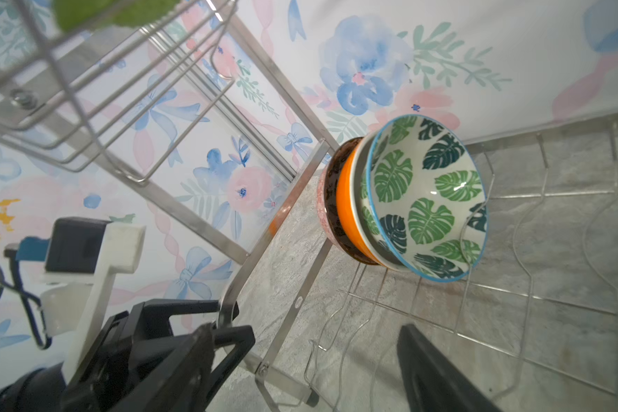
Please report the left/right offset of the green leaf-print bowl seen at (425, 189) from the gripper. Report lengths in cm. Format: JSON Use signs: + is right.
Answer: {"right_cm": 12.0}
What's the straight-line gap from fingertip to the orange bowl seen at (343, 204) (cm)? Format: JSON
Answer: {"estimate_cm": 10.7}
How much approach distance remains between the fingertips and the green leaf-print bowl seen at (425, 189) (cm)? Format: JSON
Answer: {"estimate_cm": 14.8}
